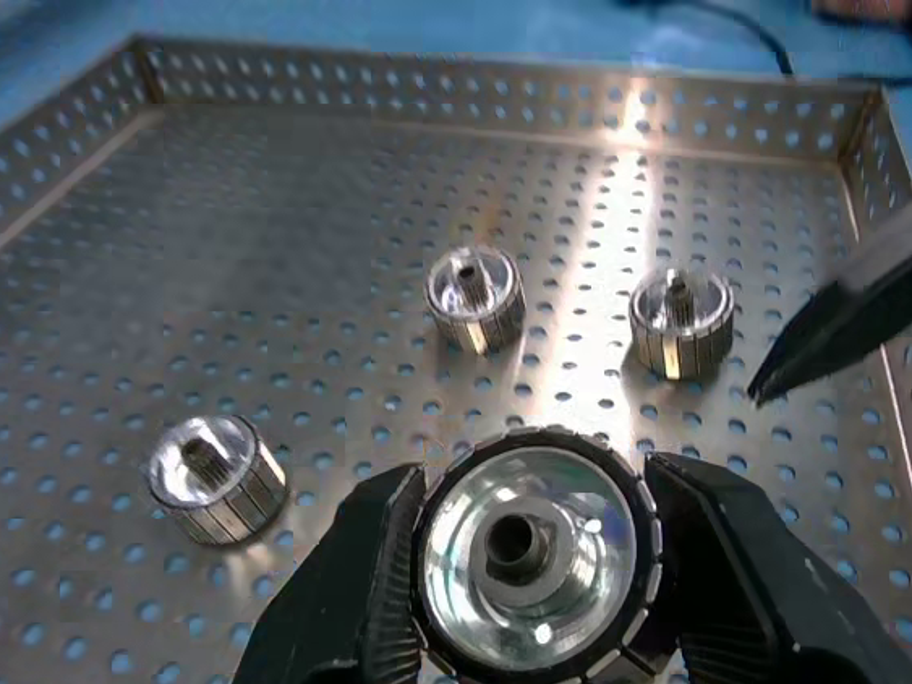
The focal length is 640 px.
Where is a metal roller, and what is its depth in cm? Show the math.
Pixel: (681, 308)
Endpoints: (681, 269), (681, 378)
Size in the image = 378 − 269 = 109 px
Real size ≈ 4.0 cm
Depth = focal length × real size ÷ size in the image = 640 × 4.0 ÷ 109 = 23.5 cm
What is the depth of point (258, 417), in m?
0.239
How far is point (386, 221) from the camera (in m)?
0.309
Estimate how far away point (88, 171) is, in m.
0.356
